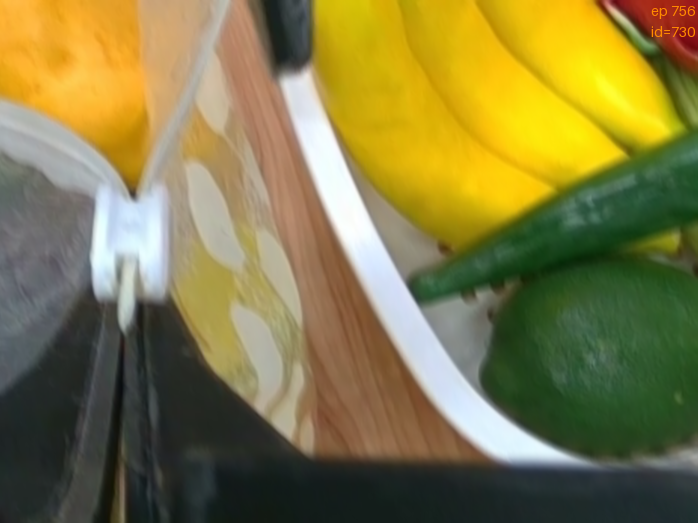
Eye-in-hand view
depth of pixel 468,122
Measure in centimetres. ~36.4 cm
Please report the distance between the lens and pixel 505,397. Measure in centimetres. ~34.3 cm
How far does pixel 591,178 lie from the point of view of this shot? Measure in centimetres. ~35.2 cm
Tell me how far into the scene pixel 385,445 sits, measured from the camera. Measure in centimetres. ~38.6 cm
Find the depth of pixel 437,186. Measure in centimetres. ~35.1 cm
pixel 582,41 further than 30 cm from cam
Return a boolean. true
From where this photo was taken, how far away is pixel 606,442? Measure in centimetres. ~33.7 cm
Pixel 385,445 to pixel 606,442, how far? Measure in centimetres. ~8.4 cm
